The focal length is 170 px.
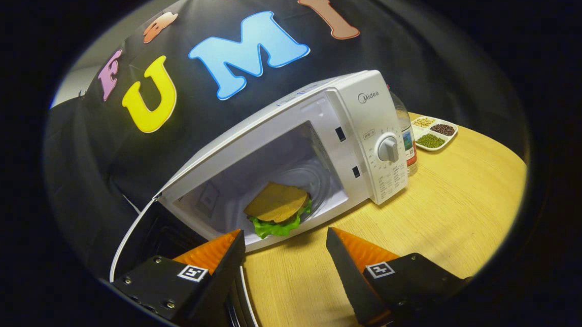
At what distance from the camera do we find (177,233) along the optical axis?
20.1 cm

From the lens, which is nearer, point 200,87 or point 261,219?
point 261,219

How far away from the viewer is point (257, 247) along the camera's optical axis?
0.951 feet

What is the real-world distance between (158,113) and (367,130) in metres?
0.704

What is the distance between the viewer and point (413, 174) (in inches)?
10.69

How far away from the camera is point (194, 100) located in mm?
473

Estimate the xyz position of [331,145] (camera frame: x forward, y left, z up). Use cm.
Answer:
(20.0, -5.0, 2.5)

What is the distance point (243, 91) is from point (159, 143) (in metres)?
0.427

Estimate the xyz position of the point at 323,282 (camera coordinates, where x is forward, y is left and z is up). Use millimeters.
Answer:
(186, -52, -207)

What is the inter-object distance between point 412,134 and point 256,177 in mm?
433

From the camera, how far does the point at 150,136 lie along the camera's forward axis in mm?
504

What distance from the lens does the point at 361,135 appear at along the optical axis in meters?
0.183

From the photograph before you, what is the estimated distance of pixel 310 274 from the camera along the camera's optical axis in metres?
0.212

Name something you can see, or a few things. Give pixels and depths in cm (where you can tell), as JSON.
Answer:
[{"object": "taco", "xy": [278, 206], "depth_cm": 26.4}, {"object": "white microwave", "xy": [362, 124], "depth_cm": 17.5}, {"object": "clear bottle", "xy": [407, 140]}, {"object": "glass turntable", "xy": [319, 178]}, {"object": "wooden table", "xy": [443, 211]}]

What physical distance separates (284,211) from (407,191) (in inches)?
9.00

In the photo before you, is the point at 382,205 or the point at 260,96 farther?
the point at 260,96

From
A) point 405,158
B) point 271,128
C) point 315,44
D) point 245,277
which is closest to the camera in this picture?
point 271,128

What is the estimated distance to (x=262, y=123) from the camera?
176 millimetres
